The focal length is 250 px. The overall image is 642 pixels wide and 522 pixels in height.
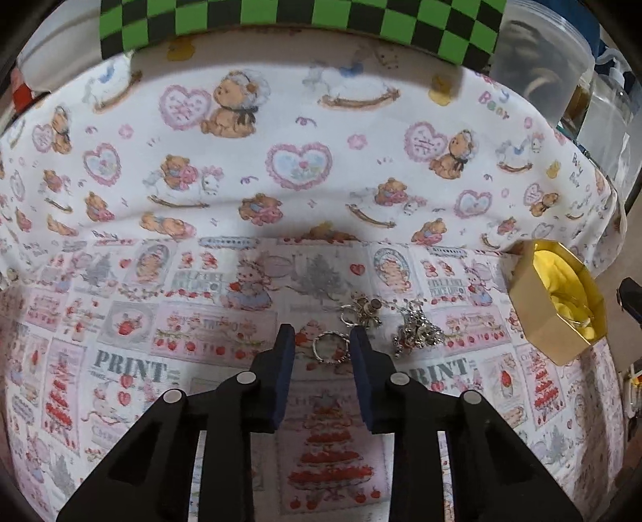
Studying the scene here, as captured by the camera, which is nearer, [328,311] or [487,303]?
[328,311]

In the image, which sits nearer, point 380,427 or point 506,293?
point 380,427

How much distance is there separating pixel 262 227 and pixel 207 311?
0.069 meters

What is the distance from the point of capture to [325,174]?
0.444ft

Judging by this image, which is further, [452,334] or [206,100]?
[452,334]

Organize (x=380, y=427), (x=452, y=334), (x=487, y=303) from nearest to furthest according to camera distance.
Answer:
(x=380, y=427) → (x=452, y=334) → (x=487, y=303)

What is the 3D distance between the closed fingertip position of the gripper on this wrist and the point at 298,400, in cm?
3.9

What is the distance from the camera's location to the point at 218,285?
14.3 centimetres

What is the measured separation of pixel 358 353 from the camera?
0.319 ft

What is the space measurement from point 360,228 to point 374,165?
52mm

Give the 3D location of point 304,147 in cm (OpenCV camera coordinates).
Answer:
(-0.8, -6.4, 12.1)

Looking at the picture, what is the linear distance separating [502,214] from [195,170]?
0.235 meters

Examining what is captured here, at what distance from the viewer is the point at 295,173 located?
0.439 ft

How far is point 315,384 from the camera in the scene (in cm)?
11.6

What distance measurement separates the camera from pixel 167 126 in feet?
0.315

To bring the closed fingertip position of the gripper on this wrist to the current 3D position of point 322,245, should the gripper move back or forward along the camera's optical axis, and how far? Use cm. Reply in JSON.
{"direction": "forward", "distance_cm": 4.5}

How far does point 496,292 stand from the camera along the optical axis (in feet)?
0.572

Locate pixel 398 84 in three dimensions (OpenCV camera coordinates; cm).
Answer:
(3.9, -9.1, 9.2)

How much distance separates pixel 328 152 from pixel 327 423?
0.461ft

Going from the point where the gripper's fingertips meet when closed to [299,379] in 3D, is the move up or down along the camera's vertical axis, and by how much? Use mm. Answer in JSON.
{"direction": "down", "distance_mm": 22}

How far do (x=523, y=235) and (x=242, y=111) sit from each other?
270 millimetres

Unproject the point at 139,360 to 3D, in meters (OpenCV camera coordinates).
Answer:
(-0.099, 0.051, 0.102)

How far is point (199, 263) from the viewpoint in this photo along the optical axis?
15.1cm

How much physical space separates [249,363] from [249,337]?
0.048 ft

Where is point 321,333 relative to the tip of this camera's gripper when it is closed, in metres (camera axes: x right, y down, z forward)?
(0.001, 0.002, 0.004)

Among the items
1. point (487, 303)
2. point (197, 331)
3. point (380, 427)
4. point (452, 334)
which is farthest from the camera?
point (487, 303)

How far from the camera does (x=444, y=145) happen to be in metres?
0.121
